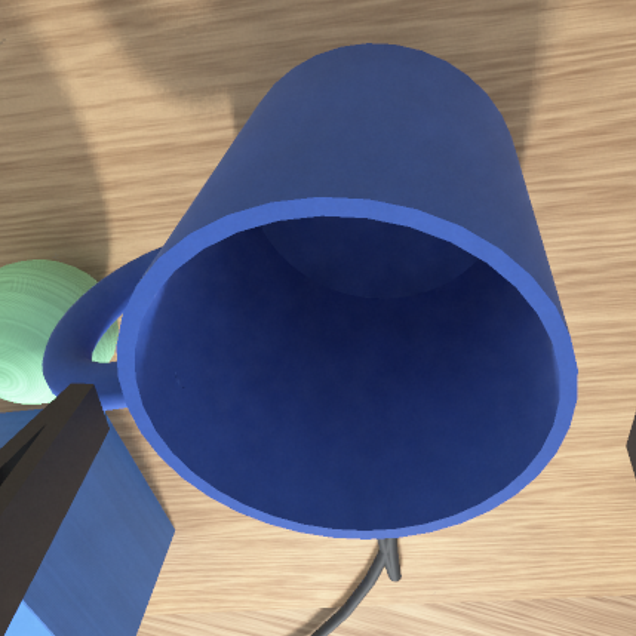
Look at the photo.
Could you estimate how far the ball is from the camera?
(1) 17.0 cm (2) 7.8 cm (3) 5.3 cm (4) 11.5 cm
(1) 17.0 cm
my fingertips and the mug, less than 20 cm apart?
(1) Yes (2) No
(1) Yes
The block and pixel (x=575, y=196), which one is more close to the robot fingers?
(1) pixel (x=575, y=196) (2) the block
(1) pixel (x=575, y=196)
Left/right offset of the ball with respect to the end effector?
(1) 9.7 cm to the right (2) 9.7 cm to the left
(2) 9.7 cm to the left
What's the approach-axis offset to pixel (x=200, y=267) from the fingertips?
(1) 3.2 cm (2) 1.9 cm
(1) 3.2 cm
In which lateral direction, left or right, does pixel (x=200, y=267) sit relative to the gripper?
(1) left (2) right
(1) left
